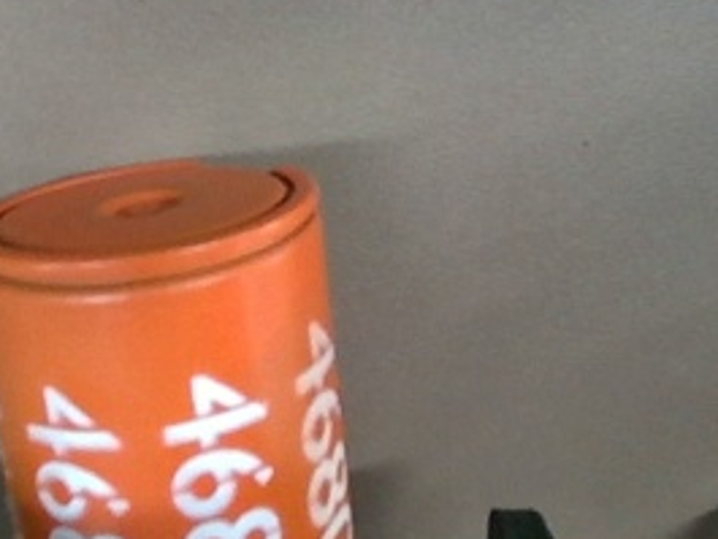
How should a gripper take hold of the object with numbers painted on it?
Grip it around its sides.
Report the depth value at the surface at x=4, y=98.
14.5 centimetres
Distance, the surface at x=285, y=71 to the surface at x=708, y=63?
6.9 centimetres
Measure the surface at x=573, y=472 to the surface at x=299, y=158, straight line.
7.4 centimetres
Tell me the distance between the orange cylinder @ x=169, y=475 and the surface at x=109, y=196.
4.0 centimetres
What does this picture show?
An orange cylinder with white numbers painted down its side stands against a plain grey background, with dark shapes at the bottom edge.
